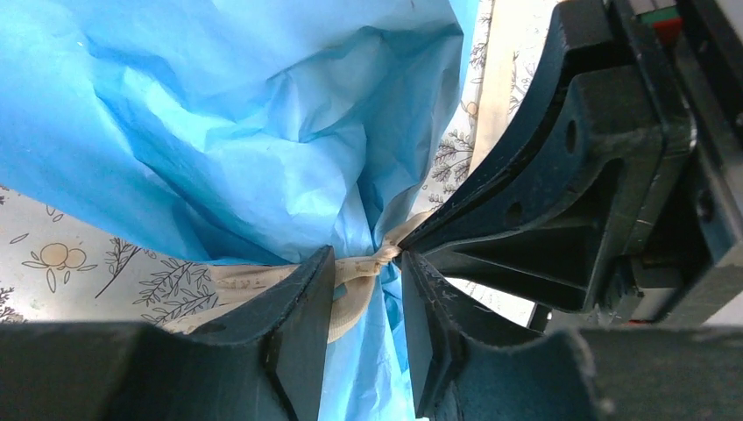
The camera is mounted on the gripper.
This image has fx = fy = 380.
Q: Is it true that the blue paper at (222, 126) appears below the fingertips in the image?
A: no
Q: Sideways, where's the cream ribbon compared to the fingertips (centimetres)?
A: 4.9 centimetres left
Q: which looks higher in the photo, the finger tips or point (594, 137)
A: point (594, 137)
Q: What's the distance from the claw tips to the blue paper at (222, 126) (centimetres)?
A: about 7.3 centimetres
